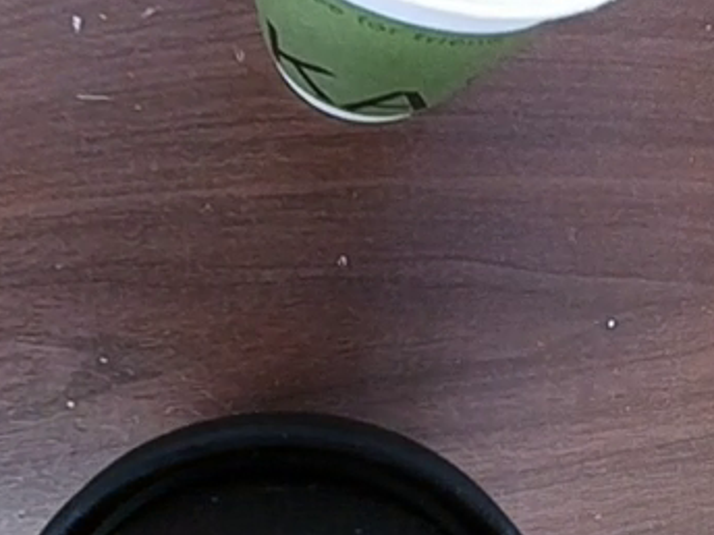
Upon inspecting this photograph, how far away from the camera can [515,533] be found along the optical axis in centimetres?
9.8

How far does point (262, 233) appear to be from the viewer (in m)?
0.207

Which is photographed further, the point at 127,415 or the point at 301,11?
the point at 127,415

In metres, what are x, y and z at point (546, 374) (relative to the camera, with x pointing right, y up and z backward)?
(0.061, -0.033, -0.217)

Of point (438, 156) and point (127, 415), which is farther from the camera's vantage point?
point (438, 156)

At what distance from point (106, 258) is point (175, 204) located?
0.085ft

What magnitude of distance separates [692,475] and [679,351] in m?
0.044

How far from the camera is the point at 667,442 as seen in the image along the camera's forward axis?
222mm

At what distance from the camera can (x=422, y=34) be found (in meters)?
0.120

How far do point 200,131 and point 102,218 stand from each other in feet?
0.129

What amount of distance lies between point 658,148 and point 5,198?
8.49 inches

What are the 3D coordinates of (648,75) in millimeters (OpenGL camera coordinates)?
(105, 69, -232)

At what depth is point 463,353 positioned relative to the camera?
8.39 inches

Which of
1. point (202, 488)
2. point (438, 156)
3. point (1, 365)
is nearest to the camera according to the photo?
point (202, 488)

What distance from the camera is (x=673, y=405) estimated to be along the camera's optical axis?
224mm

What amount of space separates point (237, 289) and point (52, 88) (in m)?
0.086

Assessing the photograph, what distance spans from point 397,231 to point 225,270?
0.053 metres

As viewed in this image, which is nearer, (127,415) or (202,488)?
(202,488)

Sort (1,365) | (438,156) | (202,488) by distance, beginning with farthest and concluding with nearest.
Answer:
1. (438,156)
2. (1,365)
3. (202,488)

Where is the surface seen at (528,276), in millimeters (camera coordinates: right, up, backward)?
(54, -2, -218)

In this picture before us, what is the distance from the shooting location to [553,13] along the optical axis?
0.106m

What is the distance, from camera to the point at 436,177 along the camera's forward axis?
0.710 ft

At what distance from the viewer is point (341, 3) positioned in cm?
11.8
